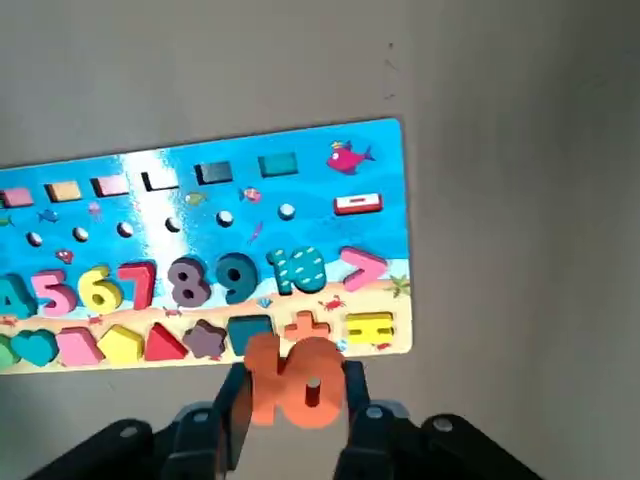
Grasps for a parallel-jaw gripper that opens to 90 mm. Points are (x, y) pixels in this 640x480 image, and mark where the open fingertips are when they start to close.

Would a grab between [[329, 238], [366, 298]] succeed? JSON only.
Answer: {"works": true}

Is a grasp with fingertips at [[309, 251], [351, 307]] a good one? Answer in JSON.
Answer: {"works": false, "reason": "slips"}

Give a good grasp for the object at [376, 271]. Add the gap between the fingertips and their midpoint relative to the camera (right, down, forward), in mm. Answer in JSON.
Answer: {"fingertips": [[332, 231], [385, 292]], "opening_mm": 61, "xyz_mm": [27, 15, 275]}

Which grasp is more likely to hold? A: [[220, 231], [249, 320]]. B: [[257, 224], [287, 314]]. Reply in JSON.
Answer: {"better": "A", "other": "misses"}

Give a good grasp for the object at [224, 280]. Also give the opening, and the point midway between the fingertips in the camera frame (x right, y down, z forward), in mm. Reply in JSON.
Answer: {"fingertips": [[224, 240], [252, 311]], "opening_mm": 60, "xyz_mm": [-61, 26, 287]}

